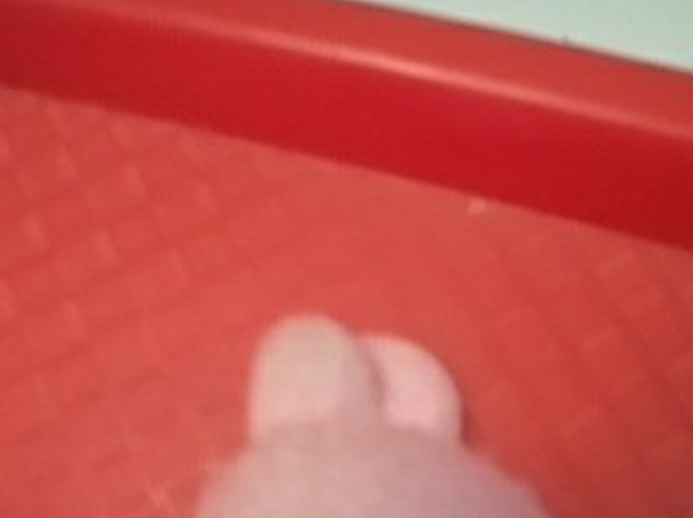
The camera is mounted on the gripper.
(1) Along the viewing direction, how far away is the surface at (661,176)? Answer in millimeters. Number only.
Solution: 148
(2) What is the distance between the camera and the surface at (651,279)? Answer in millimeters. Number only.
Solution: 155
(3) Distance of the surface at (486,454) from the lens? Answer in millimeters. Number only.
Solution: 144
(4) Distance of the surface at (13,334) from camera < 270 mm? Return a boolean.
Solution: true
